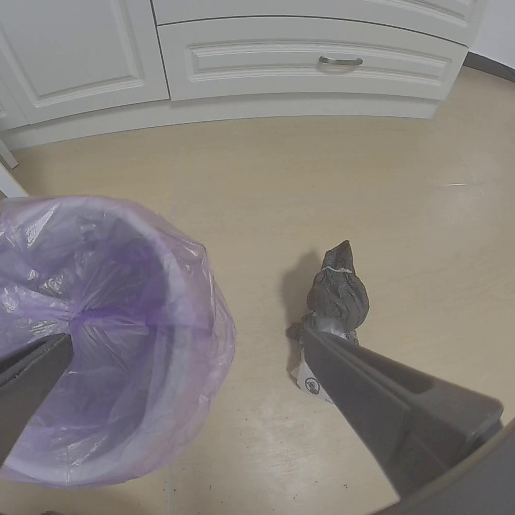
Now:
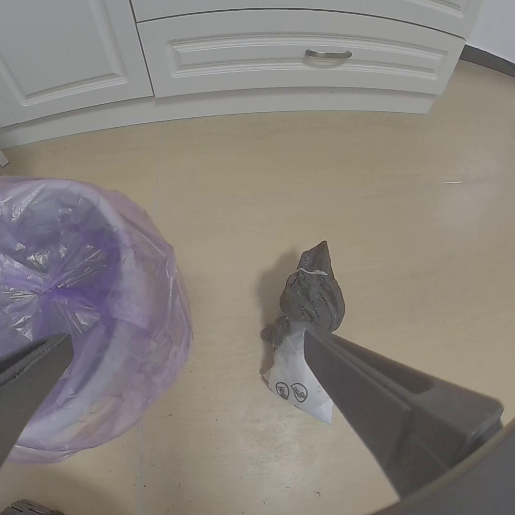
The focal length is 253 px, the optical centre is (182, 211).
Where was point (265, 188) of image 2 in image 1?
[283, 190]
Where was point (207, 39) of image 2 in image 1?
[226, 44]
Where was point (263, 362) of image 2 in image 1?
[290, 360]
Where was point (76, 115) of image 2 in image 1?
[90, 117]
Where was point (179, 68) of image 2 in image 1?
[196, 72]
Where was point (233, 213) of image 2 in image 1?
[253, 215]
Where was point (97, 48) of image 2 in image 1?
[115, 50]
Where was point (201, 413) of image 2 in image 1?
[231, 413]
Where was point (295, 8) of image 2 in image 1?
[311, 16]
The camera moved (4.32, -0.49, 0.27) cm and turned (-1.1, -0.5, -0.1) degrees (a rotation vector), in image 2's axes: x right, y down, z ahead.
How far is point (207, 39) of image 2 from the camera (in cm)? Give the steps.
Match in image 1: (226, 44)
Lens distortion: too large to triangulate
Depth by eye ≈ 45.0 cm
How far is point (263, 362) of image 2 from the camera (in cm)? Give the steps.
Match in image 1: (290, 360)
Lens distortion: too large to triangulate
Depth by eye ≈ 32.2 cm
